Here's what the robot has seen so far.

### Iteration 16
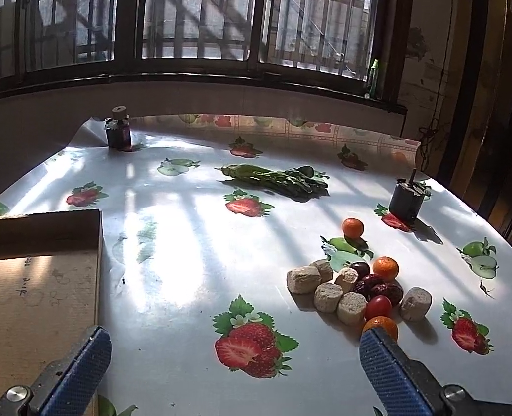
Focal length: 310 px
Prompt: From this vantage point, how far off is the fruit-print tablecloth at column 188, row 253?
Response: 0.348 m from the camera.

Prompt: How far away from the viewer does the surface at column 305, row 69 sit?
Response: It's 1.330 m away.

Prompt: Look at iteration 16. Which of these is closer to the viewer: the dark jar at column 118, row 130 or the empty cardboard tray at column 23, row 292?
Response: It's the empty cardboard tray.


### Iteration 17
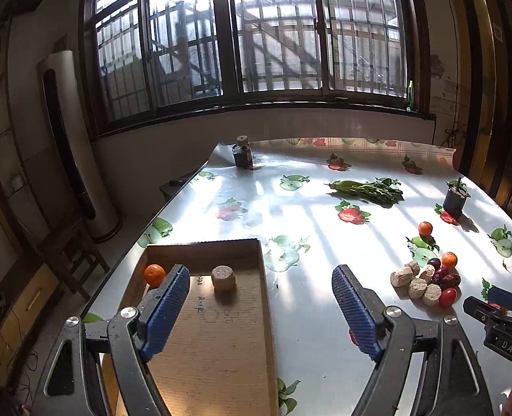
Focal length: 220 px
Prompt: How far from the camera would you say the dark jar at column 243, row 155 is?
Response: About 0.651 m from the camera.


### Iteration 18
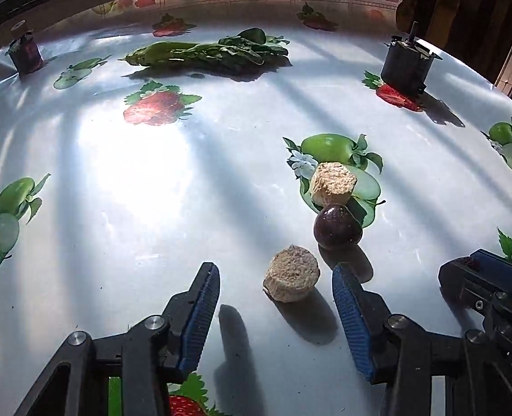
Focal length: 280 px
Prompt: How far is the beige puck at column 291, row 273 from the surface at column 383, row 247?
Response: I'd say 0.069 m.

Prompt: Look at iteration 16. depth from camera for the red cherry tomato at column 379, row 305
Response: It's 0.270 m away.

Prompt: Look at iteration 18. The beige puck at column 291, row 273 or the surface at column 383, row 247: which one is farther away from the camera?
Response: The more distant is the surface at column 383, row 247.

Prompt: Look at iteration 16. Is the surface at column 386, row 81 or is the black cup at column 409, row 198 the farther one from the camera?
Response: The surface at column 386, row 81 is the farther one.

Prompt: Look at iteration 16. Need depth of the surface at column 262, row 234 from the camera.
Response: It's roughly 0.402 m from the lens.

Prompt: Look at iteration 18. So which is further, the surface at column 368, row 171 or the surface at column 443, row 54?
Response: The surface at column 443, row 54 is further away.

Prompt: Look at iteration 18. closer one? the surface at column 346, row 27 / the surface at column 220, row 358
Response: I'd say the surface at column 220, row 358.

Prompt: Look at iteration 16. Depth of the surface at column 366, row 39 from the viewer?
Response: I'd estimate 1.276 m.

